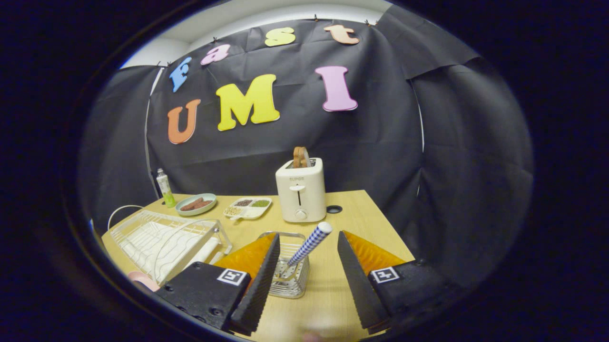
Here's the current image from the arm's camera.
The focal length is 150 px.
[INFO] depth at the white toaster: 14.3 inches
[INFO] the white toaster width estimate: 4.7 inches
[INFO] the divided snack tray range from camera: 19.2 inches
